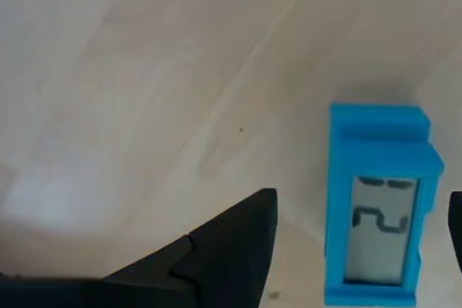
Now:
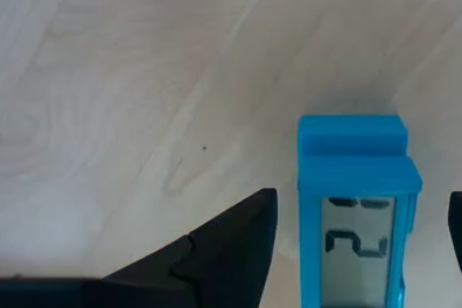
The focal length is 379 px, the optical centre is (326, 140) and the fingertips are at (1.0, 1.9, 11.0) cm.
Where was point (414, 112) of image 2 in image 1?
[434, 104]
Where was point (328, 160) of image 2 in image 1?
[358, 143]
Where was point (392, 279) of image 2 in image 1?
[410, 254]
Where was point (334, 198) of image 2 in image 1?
[363, 177]
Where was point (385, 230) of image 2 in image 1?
[407, 209]
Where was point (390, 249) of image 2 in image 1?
[410, 226]
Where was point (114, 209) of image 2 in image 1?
[152, 185]
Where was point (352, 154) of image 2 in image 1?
[381, 139]
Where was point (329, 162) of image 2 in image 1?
[359, 145]
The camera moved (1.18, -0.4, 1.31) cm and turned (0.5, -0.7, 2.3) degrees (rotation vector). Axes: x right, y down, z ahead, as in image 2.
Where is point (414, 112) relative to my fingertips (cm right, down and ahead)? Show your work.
Match in image 1: (434, 104)
Lens distortion: small
With the camera's turn undone = (434, 104) rotated by (-0.5, 0.7, -2.3) degrees = (437, 103)
Disparity in x = 437 - 414 = 23 px
Pixels from centre = 437 - 326 = 111 px
Depth = (focal length * move right - pixels from centre * move ahead) / disparity = (379 * 1.18 - 111 * 1.31) / 23 = (447.22 - 145.41) / 23 = 301.81 / 23 = 13.1 cm
Right of the camera = (x - centre x) * depth / focal length = (414 - 326) * 13.1 / 379 = 3.0 cm
Down from the camera = (y - centre y) * depth / focal length = (112 - 140) * 13.1 / 379 = -1.0 cm
From the fingertips = (right, down, depth) - fingertips = (3.0, -1.0, 13.1) - (1.0, 1.9, 11.0) = (2.0, -2.9, 2.1) cm
Between the fingers? no
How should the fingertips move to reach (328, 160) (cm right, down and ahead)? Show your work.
Match in image 1: (358, 143)
Lens distortion: small
With the camera's turn undone = (358, 143) rotated by (-0.5, 0.7, -2.3) degrees = (363, 145)
Disparity in x = 363 - 328 = 35 px
Pixels from centre = 363 - 326 = 37 px
Depth = (focal length * move right - pixels from centre * move ahead) / disparity = (379 * 1.18 - 37 * 1.31) / 35 = (447.22 - 48.47) / 35 = 398.75 / 35 = 11.4 cm
Right of the camera = (x - centre x) * depth / focal length = (328 - 326) * 11.4 / 379 = 0.1 cm
Down from the camera = (y - centre y) * depth / focal length = (160 - 140) * 11.4 / 379 = 0.6 cm
From the fingertips = (right, down, depth) - fingertips = (0.1, 0.6, 11.4) - (1.0, 1.9, 11.0) = (-0.9, -1.3, 0.4) cm
Between the fingers? maybe
